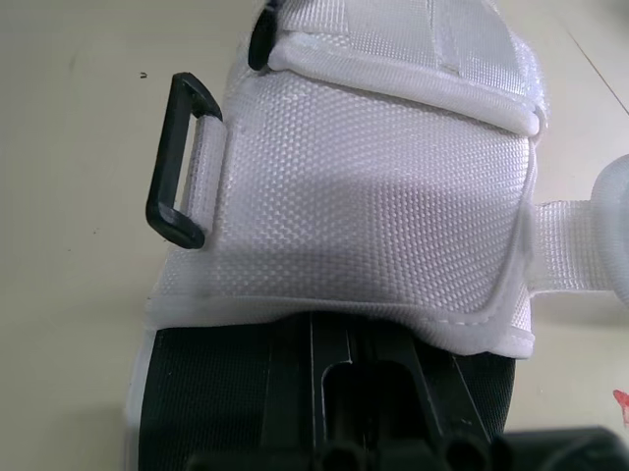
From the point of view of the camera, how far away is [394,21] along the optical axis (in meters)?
0.088

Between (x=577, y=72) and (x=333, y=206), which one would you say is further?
(x=577, y=72)

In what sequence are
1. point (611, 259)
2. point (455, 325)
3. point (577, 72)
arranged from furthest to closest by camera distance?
point (577, 72), point (611, 259), point (455, 325)

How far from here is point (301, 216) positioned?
7.0 centimetres

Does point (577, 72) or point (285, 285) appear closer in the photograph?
point (285, 285)

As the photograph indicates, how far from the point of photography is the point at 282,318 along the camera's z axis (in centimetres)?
7.1

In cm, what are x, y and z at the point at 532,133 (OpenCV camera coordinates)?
(5.4, -2.5, 9.6)

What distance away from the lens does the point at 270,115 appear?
7.8 cm

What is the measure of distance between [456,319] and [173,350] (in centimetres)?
5.7

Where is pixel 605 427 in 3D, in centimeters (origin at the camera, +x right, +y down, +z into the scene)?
(11.2, 7.5, 14.8)

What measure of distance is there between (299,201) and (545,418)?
0.452 ft

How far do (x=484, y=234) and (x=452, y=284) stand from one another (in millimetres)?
16

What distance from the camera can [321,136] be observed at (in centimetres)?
7.4

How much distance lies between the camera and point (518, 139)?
0.310 ft

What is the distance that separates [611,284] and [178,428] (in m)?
0.108

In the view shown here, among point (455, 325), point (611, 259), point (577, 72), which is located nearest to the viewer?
point (455, 325)

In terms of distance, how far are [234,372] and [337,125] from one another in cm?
5.4

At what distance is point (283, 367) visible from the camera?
63mm

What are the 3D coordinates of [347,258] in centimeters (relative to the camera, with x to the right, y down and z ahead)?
(0.5, 0.4, 6.8)

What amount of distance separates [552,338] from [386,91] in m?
0.139

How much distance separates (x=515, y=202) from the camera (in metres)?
0.087

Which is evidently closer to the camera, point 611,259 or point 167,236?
point 167,236

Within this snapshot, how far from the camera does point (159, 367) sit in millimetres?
80
